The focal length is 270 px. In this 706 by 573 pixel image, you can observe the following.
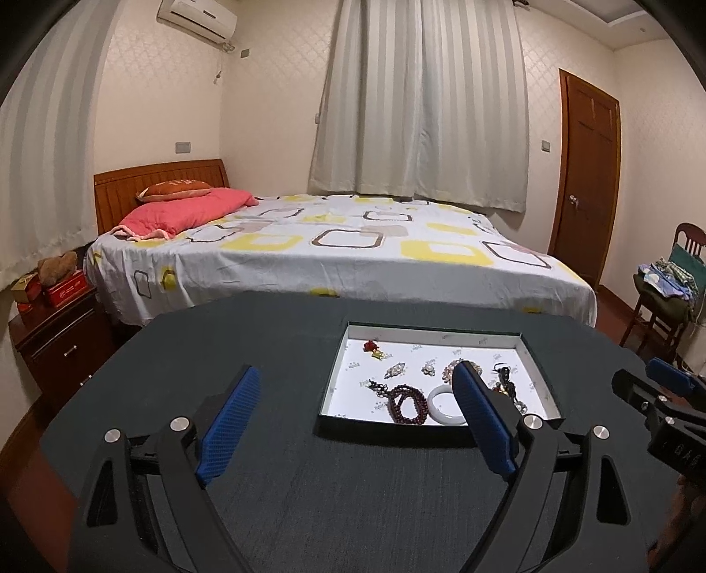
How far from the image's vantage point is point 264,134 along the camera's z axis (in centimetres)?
182.4

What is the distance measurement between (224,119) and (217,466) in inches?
100.98

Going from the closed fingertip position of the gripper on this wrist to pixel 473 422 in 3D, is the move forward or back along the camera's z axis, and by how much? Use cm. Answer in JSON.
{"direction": "back", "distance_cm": 4.6}

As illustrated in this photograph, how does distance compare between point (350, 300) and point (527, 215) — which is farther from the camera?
point (527, 215)

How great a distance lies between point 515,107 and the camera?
1.407 metres

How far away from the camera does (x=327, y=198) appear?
180.7cm

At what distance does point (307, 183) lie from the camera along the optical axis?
1977mm

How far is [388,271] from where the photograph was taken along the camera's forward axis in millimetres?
671

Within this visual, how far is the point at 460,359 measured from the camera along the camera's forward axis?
419 mm

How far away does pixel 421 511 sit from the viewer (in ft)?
0.667

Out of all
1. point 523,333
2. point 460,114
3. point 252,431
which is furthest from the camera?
point 460,114

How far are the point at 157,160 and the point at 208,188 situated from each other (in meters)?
0.534

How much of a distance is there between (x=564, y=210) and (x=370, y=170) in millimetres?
1667

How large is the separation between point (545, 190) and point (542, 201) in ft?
0.328

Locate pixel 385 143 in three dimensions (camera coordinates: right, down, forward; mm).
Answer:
(211, -1073, 1701)

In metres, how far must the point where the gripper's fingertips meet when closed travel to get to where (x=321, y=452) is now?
0.209

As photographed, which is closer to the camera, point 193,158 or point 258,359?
point 258,359

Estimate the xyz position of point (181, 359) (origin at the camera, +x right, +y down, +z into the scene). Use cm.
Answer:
(-31.2, 11.5, 40.0)

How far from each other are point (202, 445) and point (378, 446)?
26.9 centimetres

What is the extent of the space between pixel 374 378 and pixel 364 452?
12.8 cm

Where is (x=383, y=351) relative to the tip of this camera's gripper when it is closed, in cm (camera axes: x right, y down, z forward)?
(4.6, 6.1, 31.6)

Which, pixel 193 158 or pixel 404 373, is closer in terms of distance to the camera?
pixel 404 373

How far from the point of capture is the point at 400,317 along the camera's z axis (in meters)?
0.589

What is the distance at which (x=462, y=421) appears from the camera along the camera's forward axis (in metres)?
0.306

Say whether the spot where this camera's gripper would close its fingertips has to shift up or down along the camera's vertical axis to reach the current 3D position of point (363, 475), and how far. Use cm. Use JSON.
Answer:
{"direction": "down", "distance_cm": 16.2}

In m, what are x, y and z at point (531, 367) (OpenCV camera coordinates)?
(0.295, 0.122, 0.375)

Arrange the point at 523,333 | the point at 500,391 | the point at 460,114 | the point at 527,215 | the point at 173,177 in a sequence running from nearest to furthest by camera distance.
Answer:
1. the point at 500,391
2. the point at 523,333
3. the point at 173,177
4. the point at 460,114
5. the point at 527,215
